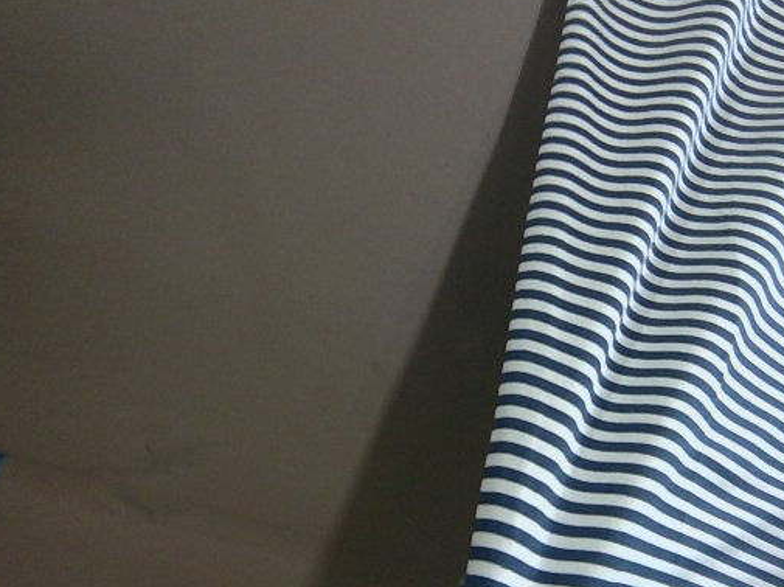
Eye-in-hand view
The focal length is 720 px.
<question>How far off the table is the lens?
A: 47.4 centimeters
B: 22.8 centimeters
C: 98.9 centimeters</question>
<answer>B</answer>
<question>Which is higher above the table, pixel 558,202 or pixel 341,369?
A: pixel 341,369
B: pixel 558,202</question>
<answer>B</answer>
